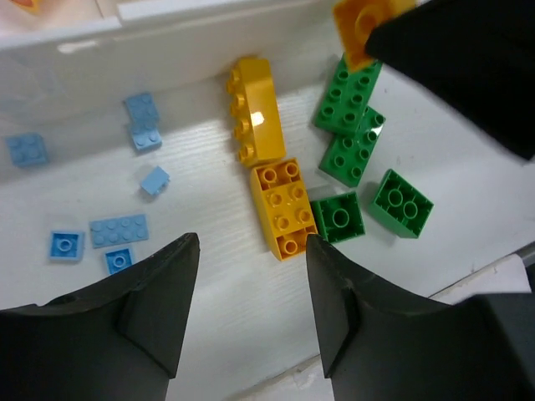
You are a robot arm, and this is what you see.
With respect to the gripper's fingertips, which is farther: the green studded brick at (x=337, y=213) or the yellow-orange two-by-four plastic brick at (x=277, y=185)?
Options: the yellow-orange two-by-four plastic brick | the green studded brick
the green studded brick
Which object has the larger distance to the gripper's fingertips, the long green brick at (x=398, y=206) or the yellow brick at (x=357, y=17)?
Options: the yellow brick | the long green brick
the long green brick
